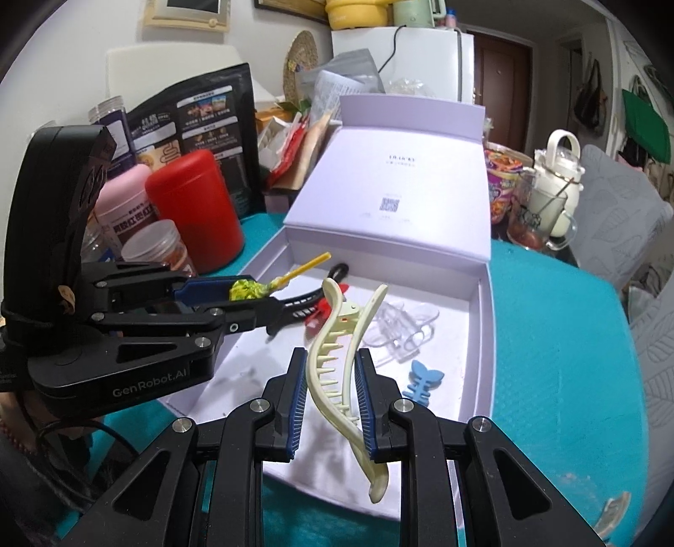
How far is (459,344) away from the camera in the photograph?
215mm

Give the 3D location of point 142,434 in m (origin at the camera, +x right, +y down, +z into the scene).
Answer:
(-0.177, 0.138, 0.166)

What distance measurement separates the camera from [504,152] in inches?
20.32

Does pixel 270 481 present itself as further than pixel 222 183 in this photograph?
No

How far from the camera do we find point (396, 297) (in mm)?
262

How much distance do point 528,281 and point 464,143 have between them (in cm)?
20.7

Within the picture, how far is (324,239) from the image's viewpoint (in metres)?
0.272

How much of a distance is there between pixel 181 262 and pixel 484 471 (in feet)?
0.789

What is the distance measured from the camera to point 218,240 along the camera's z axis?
306 mm

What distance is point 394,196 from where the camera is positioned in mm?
265

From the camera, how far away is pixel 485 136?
519mm

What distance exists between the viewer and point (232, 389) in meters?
0.202

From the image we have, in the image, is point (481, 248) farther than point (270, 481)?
Yes

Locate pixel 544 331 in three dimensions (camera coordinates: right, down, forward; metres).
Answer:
(0.228, 0.047, 0.204)

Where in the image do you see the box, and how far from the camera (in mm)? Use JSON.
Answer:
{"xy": [484, 336], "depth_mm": 177}

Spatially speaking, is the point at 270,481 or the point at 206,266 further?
the point at 206,266

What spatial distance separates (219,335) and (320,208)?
205 millimetres

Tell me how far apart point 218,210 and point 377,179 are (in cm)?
19.6
